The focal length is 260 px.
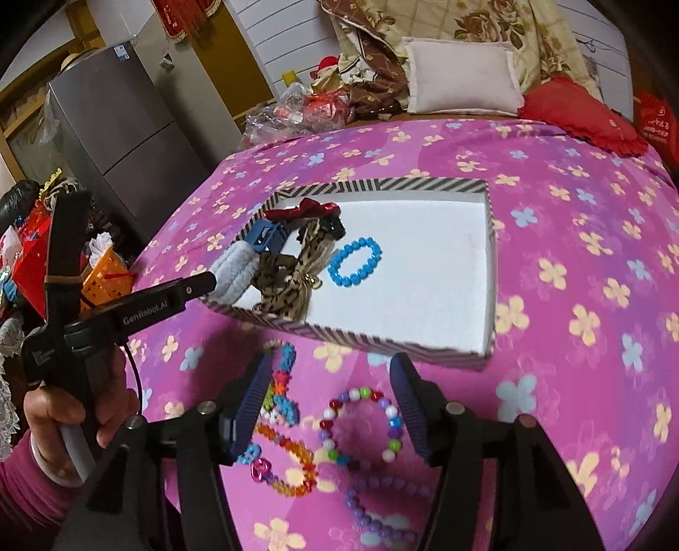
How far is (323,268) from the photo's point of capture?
302 millimetres

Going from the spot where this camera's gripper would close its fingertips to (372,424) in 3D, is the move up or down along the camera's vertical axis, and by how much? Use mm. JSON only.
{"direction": "down", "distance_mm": 67}

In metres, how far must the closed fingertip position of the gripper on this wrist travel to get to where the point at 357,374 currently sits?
0.092

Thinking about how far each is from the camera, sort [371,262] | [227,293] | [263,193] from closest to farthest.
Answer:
1. [371,262]
2. [227,293]
3. [263,193]

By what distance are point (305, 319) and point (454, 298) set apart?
148mm

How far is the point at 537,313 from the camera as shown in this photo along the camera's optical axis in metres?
0.175

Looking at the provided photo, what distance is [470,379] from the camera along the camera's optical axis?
17.1cm

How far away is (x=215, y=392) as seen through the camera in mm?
247

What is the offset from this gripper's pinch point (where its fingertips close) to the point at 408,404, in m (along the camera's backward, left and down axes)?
(0.039, -0.030, 0.008)

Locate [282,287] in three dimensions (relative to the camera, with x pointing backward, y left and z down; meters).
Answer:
(-0.273, 0.048, -0.003)

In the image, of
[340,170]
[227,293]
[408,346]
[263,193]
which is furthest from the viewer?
[263,193]

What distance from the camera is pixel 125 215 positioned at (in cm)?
98.8

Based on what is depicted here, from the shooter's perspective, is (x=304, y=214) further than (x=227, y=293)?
Yes

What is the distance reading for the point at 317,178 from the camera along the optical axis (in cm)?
47.5

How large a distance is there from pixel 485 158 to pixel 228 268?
44.4cm

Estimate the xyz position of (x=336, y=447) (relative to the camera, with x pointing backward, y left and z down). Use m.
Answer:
(-0.175, -0.007, 0.122)

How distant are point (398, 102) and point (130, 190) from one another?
1244 millimetres

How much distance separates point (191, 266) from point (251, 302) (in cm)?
21.8

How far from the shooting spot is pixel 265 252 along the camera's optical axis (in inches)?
11.59

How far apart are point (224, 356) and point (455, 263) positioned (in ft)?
0.887

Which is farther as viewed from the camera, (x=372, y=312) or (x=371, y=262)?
(x=371, y=262)

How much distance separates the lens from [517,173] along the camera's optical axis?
0.961 ft

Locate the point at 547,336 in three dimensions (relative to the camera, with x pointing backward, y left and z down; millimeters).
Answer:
(-159, -187, 39)

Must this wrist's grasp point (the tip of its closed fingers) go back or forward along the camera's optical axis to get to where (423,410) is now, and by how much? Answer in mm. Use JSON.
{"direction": "back", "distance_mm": 52}

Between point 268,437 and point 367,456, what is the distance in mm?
88

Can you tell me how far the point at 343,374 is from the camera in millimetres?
215

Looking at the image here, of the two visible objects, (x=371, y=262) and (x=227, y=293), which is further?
(x=227, y=293)
